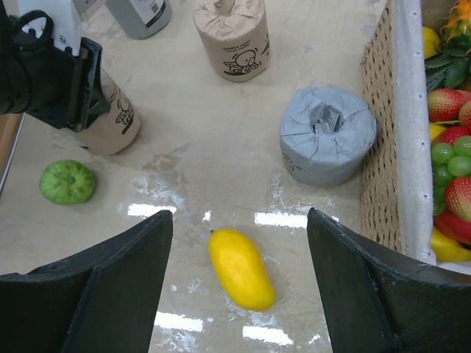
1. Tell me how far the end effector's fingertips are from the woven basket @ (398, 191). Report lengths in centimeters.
Roughly 19.4 cm.
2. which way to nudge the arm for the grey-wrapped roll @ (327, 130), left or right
The answer is right.
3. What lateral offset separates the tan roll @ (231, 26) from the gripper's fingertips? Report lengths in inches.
0.5 in to the left, more or less.
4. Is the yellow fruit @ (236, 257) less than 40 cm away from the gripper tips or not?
yes
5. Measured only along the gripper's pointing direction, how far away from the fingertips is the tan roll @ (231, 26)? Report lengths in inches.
About 13.4 in along the axis.
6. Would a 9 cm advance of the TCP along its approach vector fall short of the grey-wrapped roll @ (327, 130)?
yes
